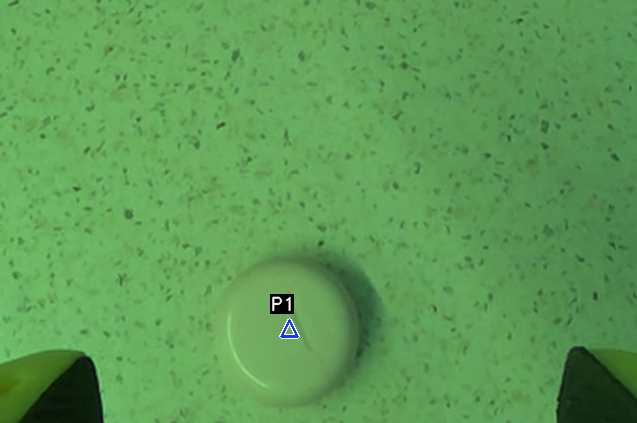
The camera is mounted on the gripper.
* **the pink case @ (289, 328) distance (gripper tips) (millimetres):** 156
